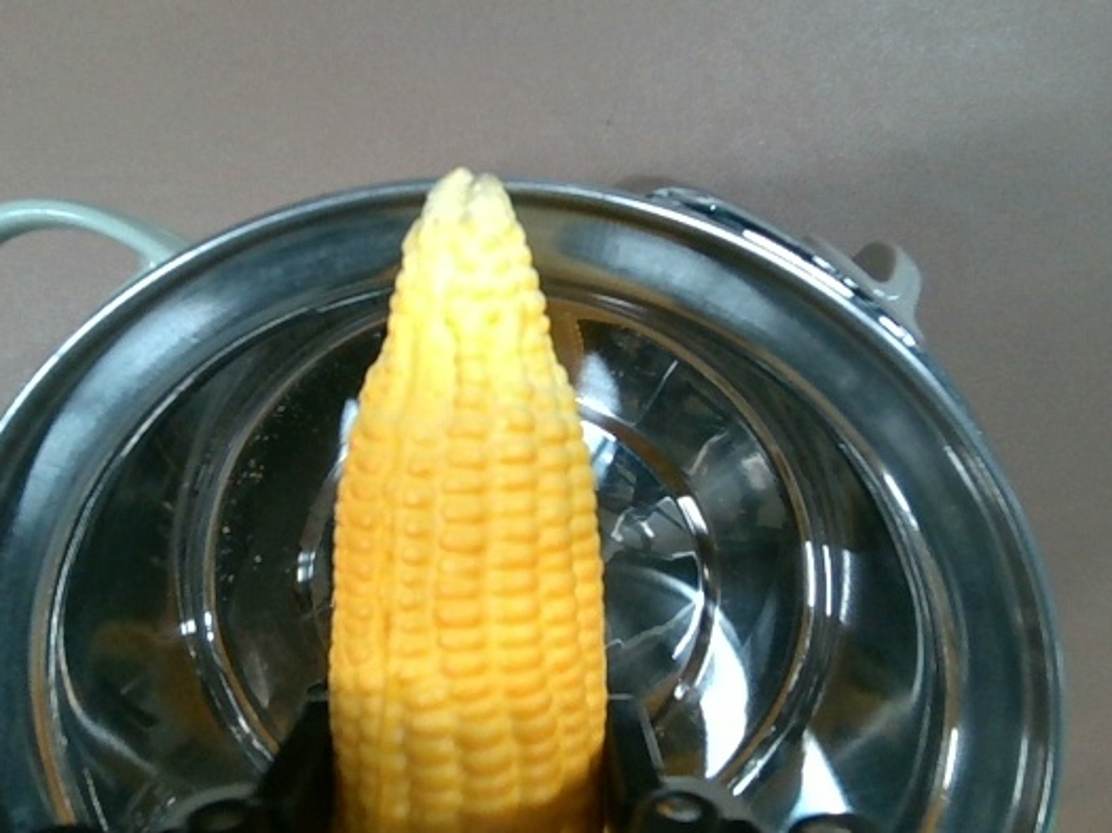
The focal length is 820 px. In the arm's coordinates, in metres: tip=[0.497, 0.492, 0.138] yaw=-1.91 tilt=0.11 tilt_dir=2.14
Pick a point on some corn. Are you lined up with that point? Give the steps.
Corn: at (468, 662)
Spot straight below the gripper: (473, 732)
Error right in the image ~ 0.003 m
Error up in the image ~ 0.031 m
Image right, in the arm's axes = (cos(yaw), sin(yaw)) = (cos(-1.91), sin(-1.91)) = (-0.333, -0.943)
Image up, in the arm's axes = (-sin(yaw), cos(yaw)) = (0.943, -0.333)
Move = error right * image right + error up * image up = 0.003 * (-0.333, -0.943) + 0.031 * (0.943, -0.333) = (0.028, -0.013) m
Goal = tip + move = (0.497, 0.492) + (0.028, -0.013) = (0.525, 0.479) m
Distance to move = sqrt(0.028**2 + (-0.013)**2) = 0.031 m
Lined up (within 0.02 m)? 0.031 >= 0.02, so no
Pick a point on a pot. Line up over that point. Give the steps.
Pot: at (924, 652)
Spot straight below the gripper: (473, 732)
Error right in the image ~ 0.095 m
Error up in the image ~ 0.010 m
Image right, in the arm's axes = (cos(yaw), sin(yaw)) = (cos(-1.91), sin(-1.91)) = (-0.333, -0.943)
Image up, in the arm's axes = (-sin(yaw), cos(yaw)) = (0.943, -0.333)
Move = error right * image right + error up * image up = 0.095 * (-0.333, -0.943) + 0.010 * (0.943, -0.333) = (-0.022, -0.093) m
Goal = tip + move = (0.497, 0.492) + (-0.022, -0.093) = (0.475, 0.399) m
Distance to move = sqrt((-0.022)**2 + (-0.093)**2) = 0.096 m
Lined up to begin with (within 0.02 m)? 0.096 >= 0.02, so no
